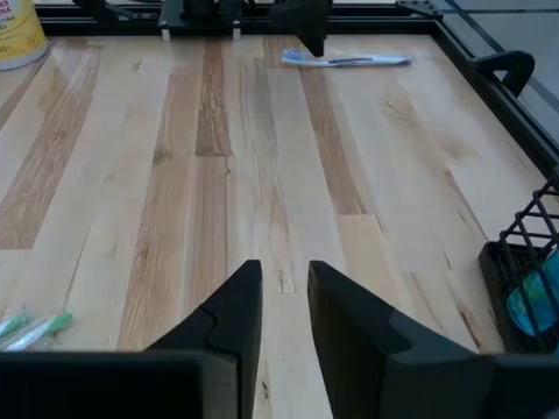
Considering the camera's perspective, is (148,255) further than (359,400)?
Yes

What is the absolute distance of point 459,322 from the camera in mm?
291

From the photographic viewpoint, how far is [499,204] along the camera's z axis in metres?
0.378

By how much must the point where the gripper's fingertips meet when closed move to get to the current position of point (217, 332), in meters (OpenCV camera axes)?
(-0.012, 0.002, -0.046)

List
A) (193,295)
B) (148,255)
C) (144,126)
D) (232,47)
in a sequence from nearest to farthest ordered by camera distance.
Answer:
(193,295), (148,255), (144,126), (232,47)

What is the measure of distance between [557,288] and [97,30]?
2.078 ft

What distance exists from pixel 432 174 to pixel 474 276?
0.122m

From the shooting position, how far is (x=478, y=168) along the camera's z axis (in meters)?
0.411

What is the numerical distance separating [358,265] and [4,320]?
0.273m

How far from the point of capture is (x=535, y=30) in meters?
2.760

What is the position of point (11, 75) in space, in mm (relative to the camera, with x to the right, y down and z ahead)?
(-357, -179, 471)

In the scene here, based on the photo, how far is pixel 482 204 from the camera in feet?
1.234

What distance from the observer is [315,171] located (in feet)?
1.276

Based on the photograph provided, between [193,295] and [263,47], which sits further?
[263,47]

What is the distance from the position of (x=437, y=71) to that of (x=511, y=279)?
0.352 metres

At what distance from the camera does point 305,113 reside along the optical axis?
1.493ft

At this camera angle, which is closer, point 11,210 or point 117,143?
point 11,210

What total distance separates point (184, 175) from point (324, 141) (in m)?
0.158

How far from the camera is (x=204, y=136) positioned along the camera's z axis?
0.414 m

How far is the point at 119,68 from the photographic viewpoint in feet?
1.639

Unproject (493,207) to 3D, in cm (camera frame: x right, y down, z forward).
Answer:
(20.1, -0.2, 37.4)

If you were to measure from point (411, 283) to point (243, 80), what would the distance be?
332 mm

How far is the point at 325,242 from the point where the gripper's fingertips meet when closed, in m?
0.224

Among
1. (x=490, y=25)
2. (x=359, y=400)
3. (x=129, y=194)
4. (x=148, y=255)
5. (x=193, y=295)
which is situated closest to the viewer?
(x=359, y=400)

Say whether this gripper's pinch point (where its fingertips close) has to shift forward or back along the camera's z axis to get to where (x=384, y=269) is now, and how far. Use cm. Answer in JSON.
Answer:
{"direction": "forward", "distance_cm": 20.7}

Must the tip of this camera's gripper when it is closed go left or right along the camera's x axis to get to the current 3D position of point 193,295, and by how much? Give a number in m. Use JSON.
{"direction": "left", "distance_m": 0.068}

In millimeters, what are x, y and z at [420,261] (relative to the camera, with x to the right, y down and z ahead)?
(117, 43, 325)
